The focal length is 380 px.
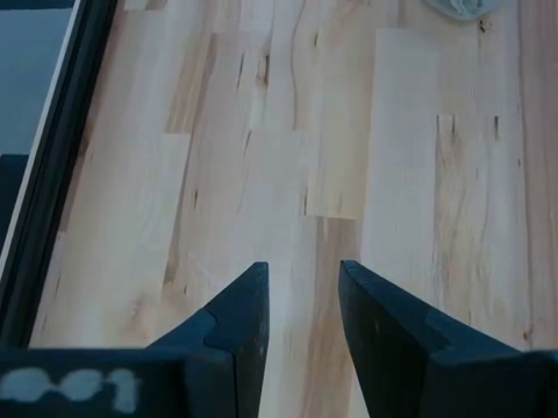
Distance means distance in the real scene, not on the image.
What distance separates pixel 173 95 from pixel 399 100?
0.172m

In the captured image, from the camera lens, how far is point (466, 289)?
22.7cm

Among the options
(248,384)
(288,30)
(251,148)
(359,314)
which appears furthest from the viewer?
(288,30)

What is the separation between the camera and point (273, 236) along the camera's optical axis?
10.07 inches

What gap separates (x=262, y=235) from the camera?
257 millimetres

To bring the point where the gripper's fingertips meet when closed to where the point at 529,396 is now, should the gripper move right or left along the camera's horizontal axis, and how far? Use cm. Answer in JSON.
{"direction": "right", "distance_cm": 1.8}

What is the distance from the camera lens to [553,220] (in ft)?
0.752

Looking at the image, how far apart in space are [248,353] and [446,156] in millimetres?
227

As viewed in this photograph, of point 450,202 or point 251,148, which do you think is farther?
point 251,148

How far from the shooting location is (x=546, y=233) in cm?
22.8

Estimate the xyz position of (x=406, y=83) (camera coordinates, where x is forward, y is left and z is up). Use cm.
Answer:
(26.9, -9.1, 9.0)

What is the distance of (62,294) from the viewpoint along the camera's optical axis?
10.62 inches

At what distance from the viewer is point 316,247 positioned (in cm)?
24.9

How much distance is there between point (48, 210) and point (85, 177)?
3.7 cm

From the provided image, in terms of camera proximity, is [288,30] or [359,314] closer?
[359,314]

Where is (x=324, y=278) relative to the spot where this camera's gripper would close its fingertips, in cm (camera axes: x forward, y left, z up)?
(13.4, -2.1, -2.4)

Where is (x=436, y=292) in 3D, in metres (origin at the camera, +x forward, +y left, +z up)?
(0.230, -0.096, -0.051)

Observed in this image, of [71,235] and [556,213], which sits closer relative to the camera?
[556,213]

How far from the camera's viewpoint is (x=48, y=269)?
0.907 feet

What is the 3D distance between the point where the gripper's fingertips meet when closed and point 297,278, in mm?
139

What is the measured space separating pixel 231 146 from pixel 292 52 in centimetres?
8.8

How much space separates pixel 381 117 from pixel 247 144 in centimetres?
9.8

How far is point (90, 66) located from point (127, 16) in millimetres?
60

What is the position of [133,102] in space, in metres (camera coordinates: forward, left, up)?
(0.304, 0.119, 0.086)

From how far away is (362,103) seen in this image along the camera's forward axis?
0.271 meters

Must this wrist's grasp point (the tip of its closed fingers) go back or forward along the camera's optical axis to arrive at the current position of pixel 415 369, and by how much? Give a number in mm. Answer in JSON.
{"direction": "back", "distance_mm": 46}

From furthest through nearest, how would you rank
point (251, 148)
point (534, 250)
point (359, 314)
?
1. point (251, 148)
2. point (534, 250)
3. point (359, 314)
